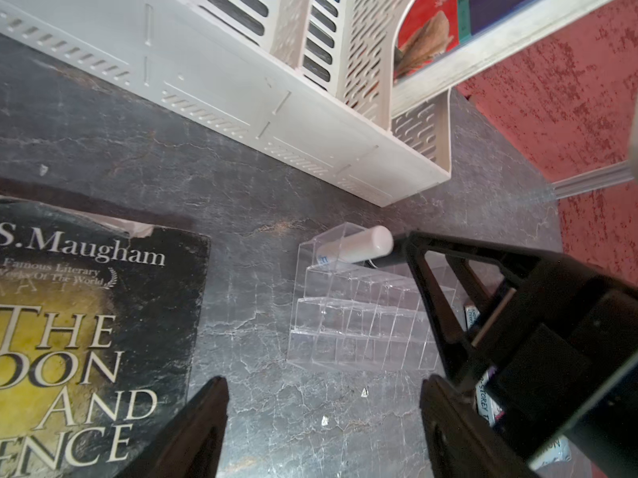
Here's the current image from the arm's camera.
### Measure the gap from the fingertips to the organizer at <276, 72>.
About 16.1 centimeters from the organizer at <276, 72>.

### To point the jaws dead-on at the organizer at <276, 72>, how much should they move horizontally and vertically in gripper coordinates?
Move 2.9 centimeters to the left and 9.8 centimeters up.

